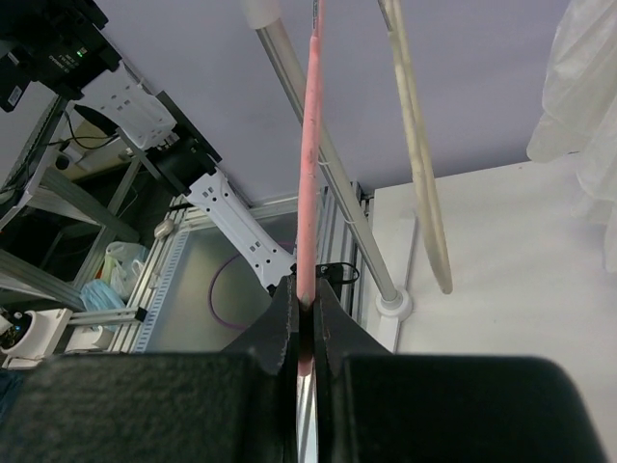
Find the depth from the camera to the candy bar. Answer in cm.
No candy bar in view
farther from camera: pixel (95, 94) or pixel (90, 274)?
Pixel (90, 274)
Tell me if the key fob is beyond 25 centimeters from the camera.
No key fob in view
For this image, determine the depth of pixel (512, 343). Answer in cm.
53.2 centimeters
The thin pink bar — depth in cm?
12.6 centimeters
